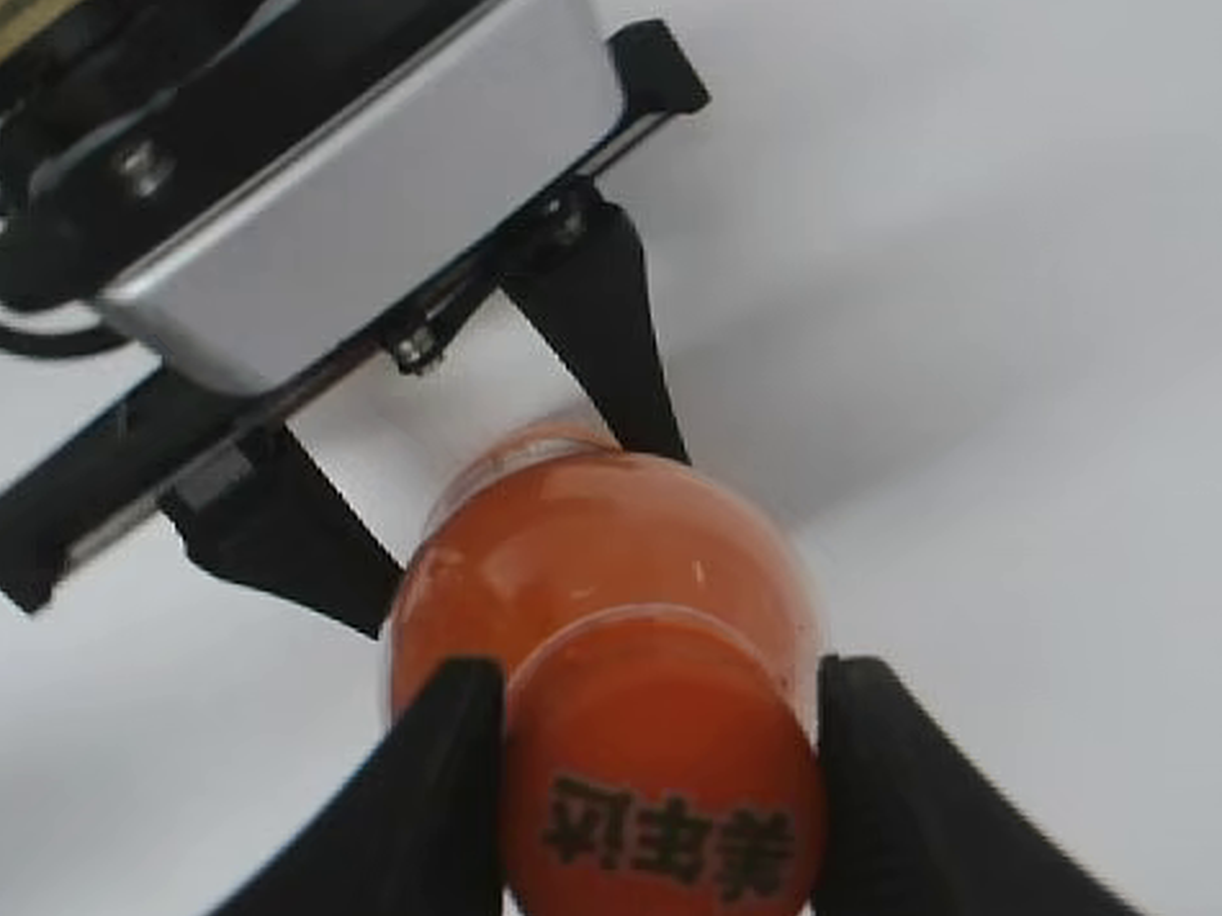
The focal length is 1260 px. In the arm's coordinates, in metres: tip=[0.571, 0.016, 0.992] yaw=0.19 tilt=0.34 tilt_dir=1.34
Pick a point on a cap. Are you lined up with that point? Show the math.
Cap: at (665, 832)
Where the gripper would land: (664, 758)
Offset right in the picture ~ -0.003 m
Offset up in the picture ~ 0.000 m
Picture right, in the arm's axes = (cos(yaw), sin(yaw)) = (cos(0.19), sin(0.19)) = (0.982, 0.189)
Picture up, in the arm's axes = (-sin(yaw), cos(yaw)) = (-0.189, 0.982)
Move = offset right * picture right + offset up * picture up = -0.003 * (0.982, 0.189) + 0.000 * (-0.189, 0.982) = (-0.003, -0.001) m
New position = tip + move = (0.571, 0.016) + (-0.003, -0.001) = (0.568, 0.015) m
Length of the move = sqrt((-0.003)**2 + (-0.001)**2) = 0.003 m
Lined up (within 0.02 m)? 0.003 < 0.02, so yes
